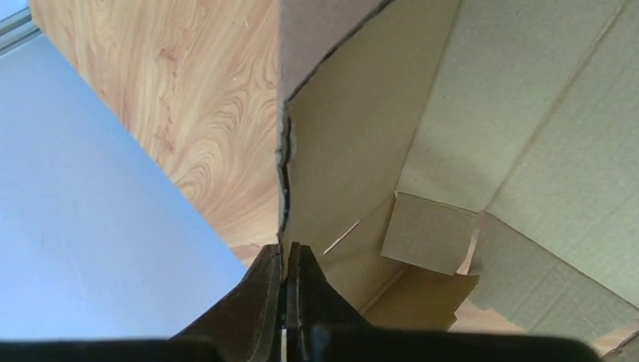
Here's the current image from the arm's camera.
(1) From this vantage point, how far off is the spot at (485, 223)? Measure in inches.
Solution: 8.9
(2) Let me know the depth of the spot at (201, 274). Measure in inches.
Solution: 28.7
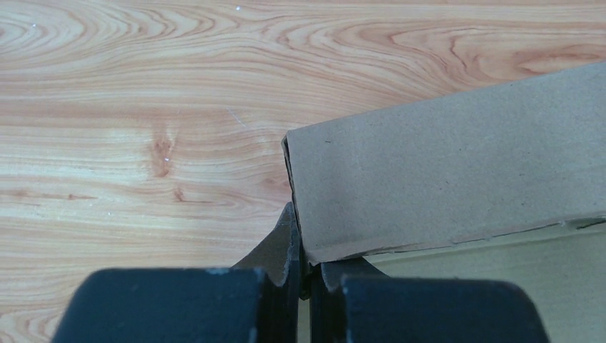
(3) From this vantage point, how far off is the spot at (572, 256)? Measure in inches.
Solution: 6.5
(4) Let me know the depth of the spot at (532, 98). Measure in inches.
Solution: 3.9
